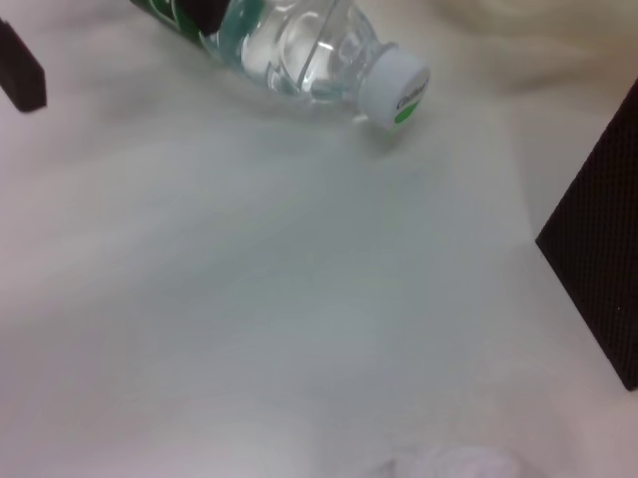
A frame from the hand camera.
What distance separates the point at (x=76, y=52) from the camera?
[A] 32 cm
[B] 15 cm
[A]
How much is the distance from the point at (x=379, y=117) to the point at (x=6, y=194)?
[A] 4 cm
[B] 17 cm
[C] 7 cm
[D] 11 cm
[B]
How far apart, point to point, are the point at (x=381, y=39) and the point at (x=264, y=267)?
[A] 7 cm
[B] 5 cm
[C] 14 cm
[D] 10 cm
[C]
